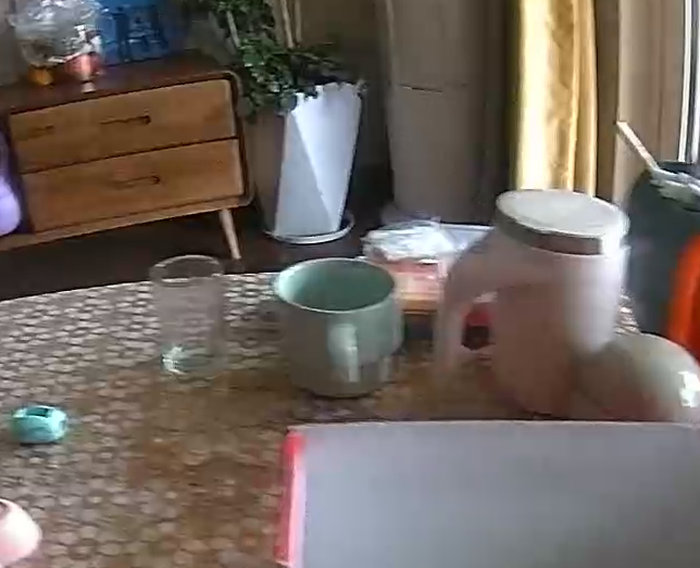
- What distance separates the spot at pixel column 194, row 106 from the camera? No need to be exact. Don't use digits.
- One hundred seventy-nine centimetres
- camera to the spot at pixel column 509, row 121 distance pls
No need to be exact. Don't use digits.
- One hundred seventy-six centimetres
- What's the camera's distance to the spot at pixel column 210, row 116? No need to be exact. Don't use digits.
- One hundred eighty centimetres
- How far is the spot at pixel column 26, row 88 beyond the spot at pixel column 19, row 562 as seen from the camera? No need to be exact. Don't use digits.
- One hundred forty-two centimetres
